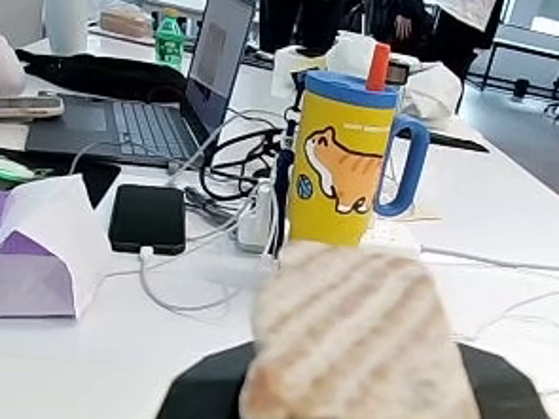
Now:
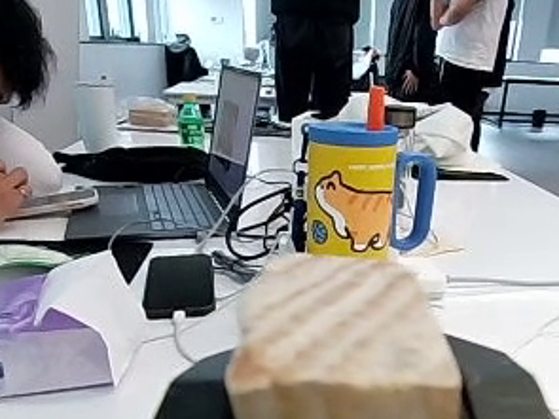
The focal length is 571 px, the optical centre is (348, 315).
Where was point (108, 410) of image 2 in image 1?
[70, 344]
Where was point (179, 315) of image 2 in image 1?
[146, 251]
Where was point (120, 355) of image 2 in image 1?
[84, 288]
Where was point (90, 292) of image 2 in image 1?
[57, 218]
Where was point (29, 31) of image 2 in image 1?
out of view
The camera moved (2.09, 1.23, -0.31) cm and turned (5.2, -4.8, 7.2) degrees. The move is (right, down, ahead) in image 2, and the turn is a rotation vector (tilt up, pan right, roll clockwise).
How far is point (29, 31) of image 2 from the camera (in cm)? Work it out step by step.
Same point in image 1: out of view, so can't triangulate
Depth by eye ≈ 89.6 cm
